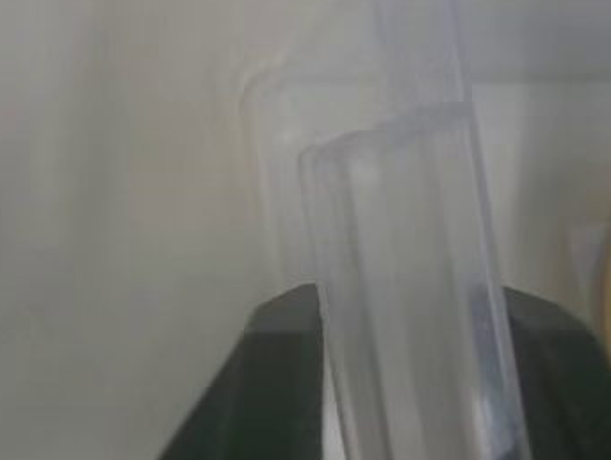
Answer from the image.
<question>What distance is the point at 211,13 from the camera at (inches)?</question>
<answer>4.7 in.</answer>
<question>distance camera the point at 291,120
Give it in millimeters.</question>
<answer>Maybe 122 mm.</answer>
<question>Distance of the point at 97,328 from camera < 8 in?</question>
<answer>yep</answer>
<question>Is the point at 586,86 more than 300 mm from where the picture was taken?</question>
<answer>nope</answer>
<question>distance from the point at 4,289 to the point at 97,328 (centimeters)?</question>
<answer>Straight line: 1.4 cm.</answer>
